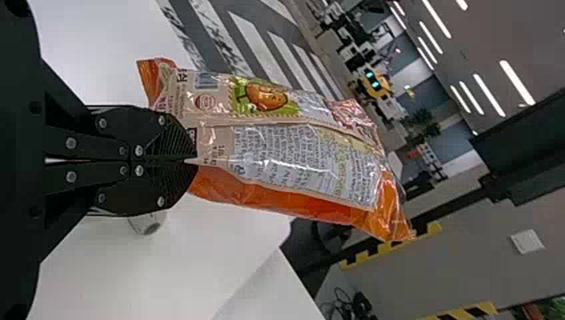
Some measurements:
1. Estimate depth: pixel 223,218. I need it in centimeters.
The camera is separated from pixel 223,218 by 44.2 centimeters.
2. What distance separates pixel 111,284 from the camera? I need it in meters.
From where the picture was taken, pixel 111,284 is about 0.277 meters away.
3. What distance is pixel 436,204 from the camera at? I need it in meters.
The camera is separated from pixel 436,204 by 2.172 meters.
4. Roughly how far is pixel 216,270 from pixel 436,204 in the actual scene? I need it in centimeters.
Pixel 216,270 and pixel 436,204 sit about 217.4 centimeters from each other.
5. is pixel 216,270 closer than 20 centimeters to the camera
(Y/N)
N.
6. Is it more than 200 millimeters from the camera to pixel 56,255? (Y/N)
Y.
